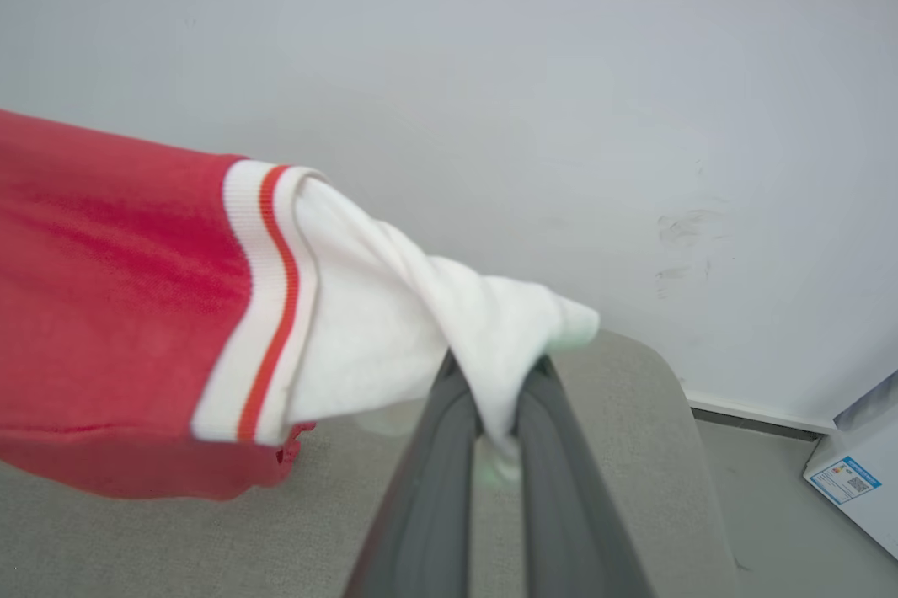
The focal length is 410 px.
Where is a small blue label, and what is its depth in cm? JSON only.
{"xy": [842, 481], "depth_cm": 77.6}
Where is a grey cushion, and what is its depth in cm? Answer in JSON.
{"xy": [49, 540], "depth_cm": 28.4}
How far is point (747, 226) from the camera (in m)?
0.60
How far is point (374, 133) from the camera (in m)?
0.58
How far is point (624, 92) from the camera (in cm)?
50.6
